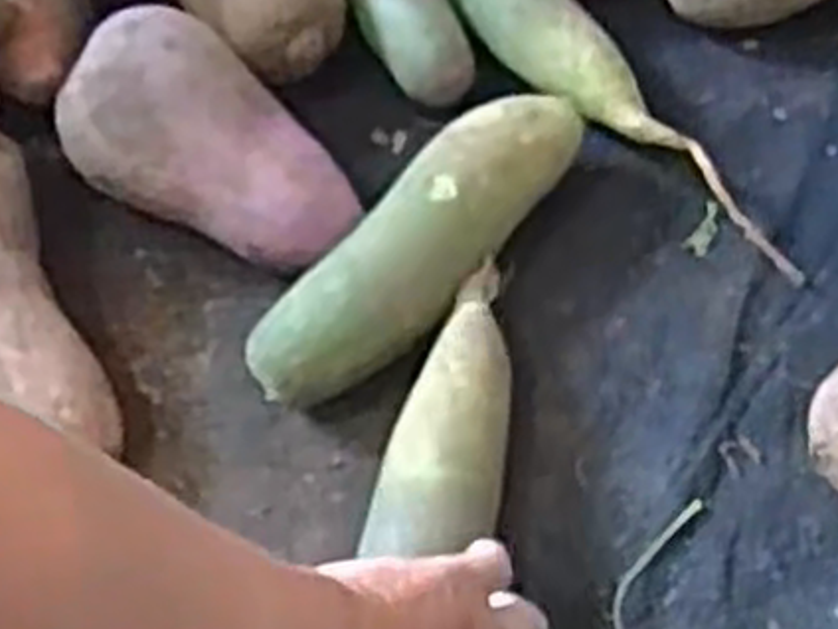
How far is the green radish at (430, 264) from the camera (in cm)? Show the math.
Edges: (561, 100), (273, 402)
Physical span ≈ 19.9 cm
Span in pixels = √((561 - 273)² + (402 - 100)²) = 417 px
Focal length ≈ 1540 px
Distance from the camera = focal length × physical span / span in pixels = 1540 × 19.9 / 417 = 73.5 cm
